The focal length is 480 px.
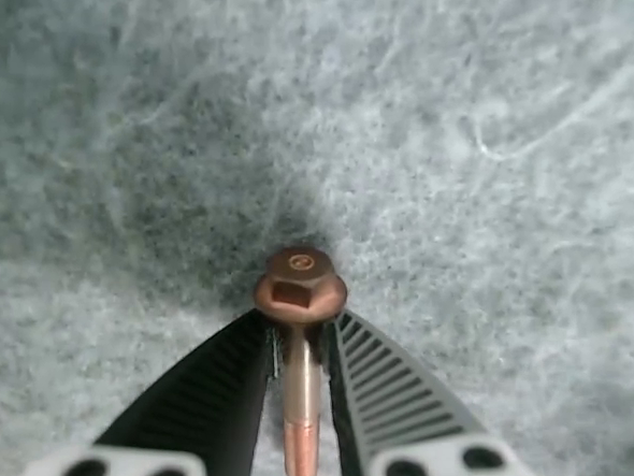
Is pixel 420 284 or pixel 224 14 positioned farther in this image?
pixel 420 284

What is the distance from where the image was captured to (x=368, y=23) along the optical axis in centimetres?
7.7

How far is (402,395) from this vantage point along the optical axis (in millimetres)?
88

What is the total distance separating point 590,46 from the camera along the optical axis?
7.7 cm

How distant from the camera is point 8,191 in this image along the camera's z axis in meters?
0.09

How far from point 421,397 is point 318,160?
0.05 metres

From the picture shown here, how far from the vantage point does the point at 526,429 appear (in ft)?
0.41

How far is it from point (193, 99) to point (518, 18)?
5.4cm

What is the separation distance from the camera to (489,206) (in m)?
0.09

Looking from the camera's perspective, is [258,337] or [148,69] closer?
[148,69]

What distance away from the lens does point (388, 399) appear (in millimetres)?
88

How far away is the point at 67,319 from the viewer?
0.11m

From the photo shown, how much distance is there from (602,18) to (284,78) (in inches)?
1.99

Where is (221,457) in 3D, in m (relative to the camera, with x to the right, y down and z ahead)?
(-0.016, 0.037, 0.082)

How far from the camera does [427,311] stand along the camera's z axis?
0.344 feet

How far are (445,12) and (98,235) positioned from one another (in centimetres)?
7.6

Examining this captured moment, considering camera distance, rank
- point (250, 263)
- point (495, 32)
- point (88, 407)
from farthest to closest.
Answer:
point (88, 407) > point (250, 263) > point (495, 32)

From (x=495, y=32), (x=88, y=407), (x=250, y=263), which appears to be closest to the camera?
(x=495, y=32)

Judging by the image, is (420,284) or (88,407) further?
(88,407)

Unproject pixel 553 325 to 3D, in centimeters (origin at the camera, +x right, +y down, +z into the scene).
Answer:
(5.1, 1.9, 10.6)

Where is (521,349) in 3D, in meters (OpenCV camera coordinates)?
(0.046, 0.025, 0.110)

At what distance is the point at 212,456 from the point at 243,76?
64mm

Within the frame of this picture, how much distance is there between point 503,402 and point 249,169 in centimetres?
8.3
